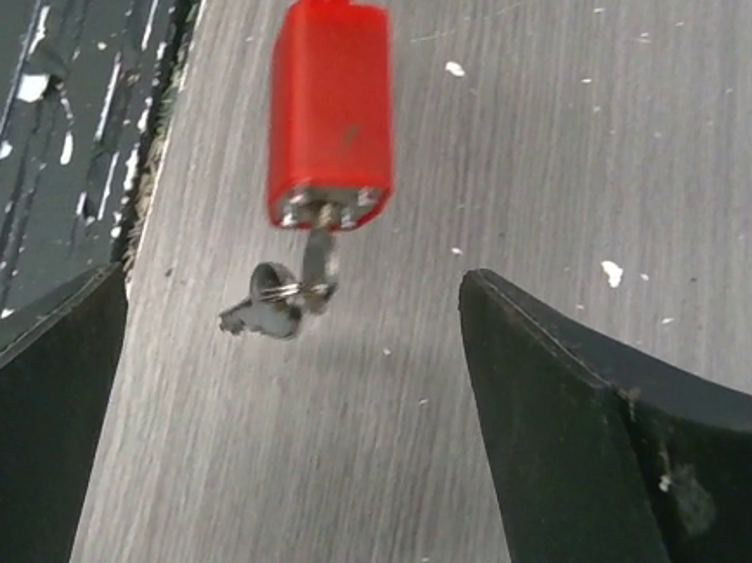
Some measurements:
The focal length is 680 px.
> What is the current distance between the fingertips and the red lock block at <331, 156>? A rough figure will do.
6 centimetres.
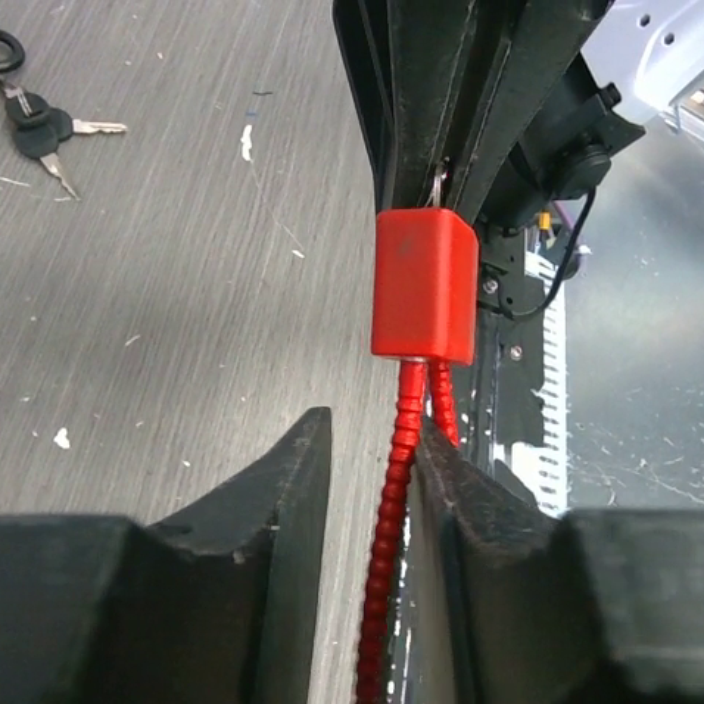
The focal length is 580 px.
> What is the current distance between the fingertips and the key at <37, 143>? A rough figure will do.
30 centimetres.
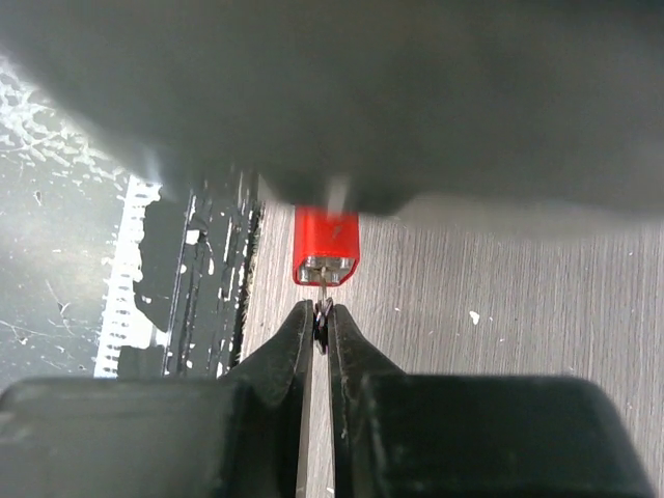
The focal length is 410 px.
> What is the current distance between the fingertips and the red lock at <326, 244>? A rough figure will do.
4 centimetres.
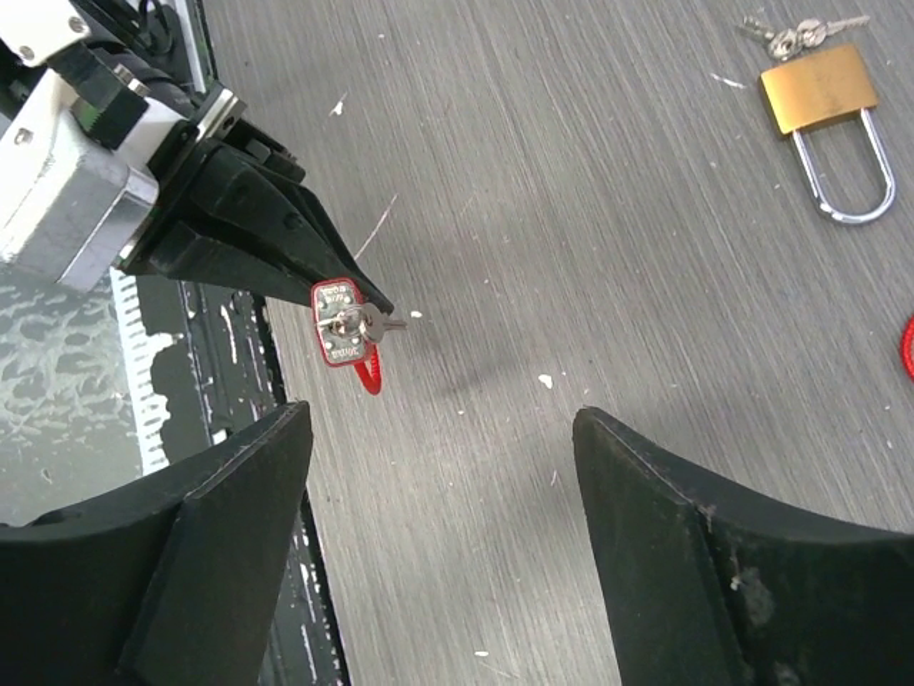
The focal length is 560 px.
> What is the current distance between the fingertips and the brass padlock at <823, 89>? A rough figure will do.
36 centimetres.
